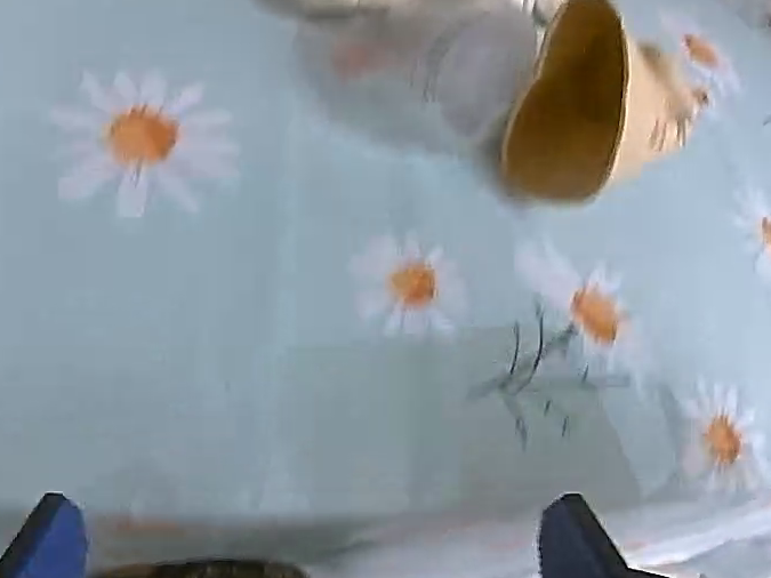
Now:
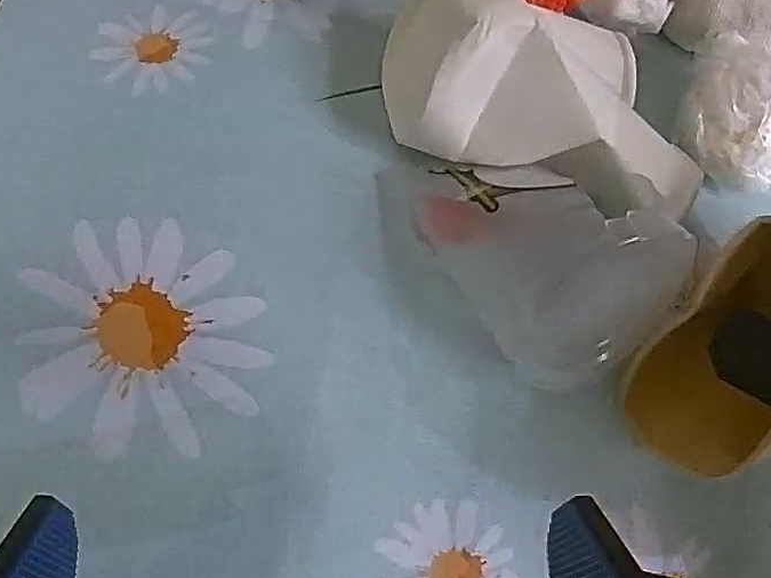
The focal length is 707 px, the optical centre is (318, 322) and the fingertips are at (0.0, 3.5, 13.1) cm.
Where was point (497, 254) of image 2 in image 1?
[394, 59]
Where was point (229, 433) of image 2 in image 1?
[220, 194]
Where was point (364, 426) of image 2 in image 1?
[321, 185]
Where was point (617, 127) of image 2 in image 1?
out of view
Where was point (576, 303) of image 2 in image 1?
[455, 74]
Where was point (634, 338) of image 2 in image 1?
[503, 105]
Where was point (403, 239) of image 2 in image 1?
[324, 69]
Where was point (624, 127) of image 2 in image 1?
out of view
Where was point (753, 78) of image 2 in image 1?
out of view
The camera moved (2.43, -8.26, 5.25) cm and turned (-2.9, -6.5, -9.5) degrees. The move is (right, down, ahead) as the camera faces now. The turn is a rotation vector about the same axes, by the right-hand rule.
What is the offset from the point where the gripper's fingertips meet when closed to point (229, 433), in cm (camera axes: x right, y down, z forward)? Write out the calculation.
Same point in image 1: (220, 194)
Lens distortion: small
Corrected for the turn = (220, 194) rotated by (2.9, 6.5, 9.5) degrees = (325, 150)
Disparity in y = 150 − 433 = -283 px
Pixels from centre = 150 − 322 = -172 px
Depth = (focal length × move down − pixels from centre × move ahead) ÷ disparity = (707 × (-8.26) − (-172) × 5.25) ÷ (-283) = (-5839.82 − (-903)) ÷ (-283) = -4936.82 ÷ (-283) = 17.4 cm
Right of the camera = (x − centre x) × depth ÷ focal length = (229 − 318) × 17.4 ÷ 707 = -2.2 cm
Down from the camera = (y − centre y) × depth ÷ focal length = (433 − 322) × 17.4 ÷ 707 = 2.7 cm
From the fingertips = (right, down, depth) − fingertips = (-2.2, 2.7, 17.4) − (0.0, 3.5, 13.1) = (-2.2, -0.8, 4.3) cm
Is that point where the fingertips would close? no
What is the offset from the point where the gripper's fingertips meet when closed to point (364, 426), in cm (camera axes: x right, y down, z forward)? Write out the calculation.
Same point in image 1: (321, 185)
Lens distortion: small
Corrected for the turn = (321, 185) rotated by (2.9, 6.5, 9.5) degrees = (428, 155)
Disparity in y = 155 − 426 = -271 px
Pixels from centre = 155 − 322 = -167 px
Depth = (focal length × move down − pixels from centre × move ahead) ÷ disparity = (707 × (-8.26) − (-167) × 5.25) ÷ (-271) = (-5839.82 − (-876.75)) ÷ (-271) = -4963.07 ÷ (-271) = 18.3 cm
Right of the camera = (x − centre x) × depth ÷ focal length = (364 − 318) × 18.3 ÷ 707 = 1.2 cm
Down from the camera = (y − centre y) × depth ÷ focal length = (426 − 322) × 18.3 ÷ 707 = 2.7 cm
From the fingertips = (right, down, depth) − fingertips = (1.2, 2.7, 18.3) − (0.0, 3.5, 13.1) = (1.2, -0.8, 5.2) cm
Is that point where the fingertips would close? no
